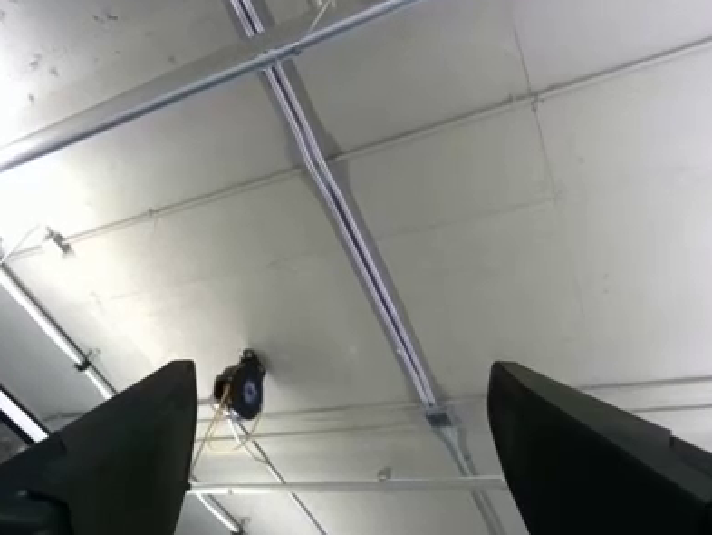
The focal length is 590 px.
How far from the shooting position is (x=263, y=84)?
6.629 feet

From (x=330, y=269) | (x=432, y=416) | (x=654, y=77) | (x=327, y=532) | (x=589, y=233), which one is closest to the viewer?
(x=654, y=77)

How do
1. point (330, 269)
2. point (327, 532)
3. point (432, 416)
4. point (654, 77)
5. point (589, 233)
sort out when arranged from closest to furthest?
point (654, 77) → point (589, 233) → point (330, 269) → point (432, 416) → point (327, 532)

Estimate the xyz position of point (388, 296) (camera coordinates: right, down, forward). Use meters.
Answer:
(0.129, 0.121, 2.435)

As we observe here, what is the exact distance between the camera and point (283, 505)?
362.2cm

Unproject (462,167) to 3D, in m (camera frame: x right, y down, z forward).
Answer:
(0.359, -0.338, 2.056)

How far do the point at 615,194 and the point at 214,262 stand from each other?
1568 millimetres

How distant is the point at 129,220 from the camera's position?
248.4 centimetres

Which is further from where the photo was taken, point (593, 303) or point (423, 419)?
point (423, 419)

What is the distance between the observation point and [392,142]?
205.0 cm

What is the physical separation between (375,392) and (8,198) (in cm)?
193.6

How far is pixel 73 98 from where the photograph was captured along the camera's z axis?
209.0 centimetres

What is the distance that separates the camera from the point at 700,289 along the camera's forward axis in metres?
2.150

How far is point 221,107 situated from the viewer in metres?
2.099

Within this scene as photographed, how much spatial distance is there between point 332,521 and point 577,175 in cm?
260.5

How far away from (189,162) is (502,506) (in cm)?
247.7

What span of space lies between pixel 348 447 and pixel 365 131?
1788mm

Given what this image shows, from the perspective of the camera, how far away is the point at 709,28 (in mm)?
1702

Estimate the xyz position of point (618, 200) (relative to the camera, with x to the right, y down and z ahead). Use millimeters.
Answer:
(860, -219, 2020)

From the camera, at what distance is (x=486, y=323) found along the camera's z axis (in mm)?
2429

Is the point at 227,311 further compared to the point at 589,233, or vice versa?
the point at 227,311

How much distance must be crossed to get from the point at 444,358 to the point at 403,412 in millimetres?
424

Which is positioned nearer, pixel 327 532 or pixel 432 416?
pixel 432 416
